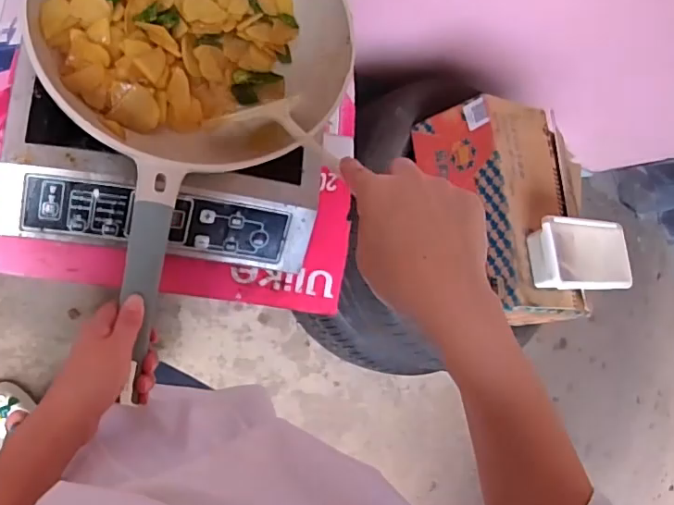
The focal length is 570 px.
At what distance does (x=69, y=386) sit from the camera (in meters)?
0.365

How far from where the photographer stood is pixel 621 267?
995 millimetres

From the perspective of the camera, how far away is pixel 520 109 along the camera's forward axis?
107.0 centimetres

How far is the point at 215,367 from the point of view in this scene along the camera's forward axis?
142.2cm

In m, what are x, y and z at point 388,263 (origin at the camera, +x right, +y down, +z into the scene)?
(0.030, 0.006, 0.333)

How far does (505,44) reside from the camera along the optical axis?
49.89 inches

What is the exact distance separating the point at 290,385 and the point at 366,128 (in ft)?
2.402

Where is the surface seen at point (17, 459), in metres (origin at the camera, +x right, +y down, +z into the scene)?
(-0.208, 0.136, 0.316)

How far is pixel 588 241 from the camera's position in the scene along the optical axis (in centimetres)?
96.8

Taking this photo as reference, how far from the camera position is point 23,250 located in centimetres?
58.4

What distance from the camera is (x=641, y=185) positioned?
2.360 meters

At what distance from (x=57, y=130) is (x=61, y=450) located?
0.337 m

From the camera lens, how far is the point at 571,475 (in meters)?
0.324

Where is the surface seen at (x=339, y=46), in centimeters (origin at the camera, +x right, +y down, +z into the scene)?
(1.4, -22.2, 59.3)
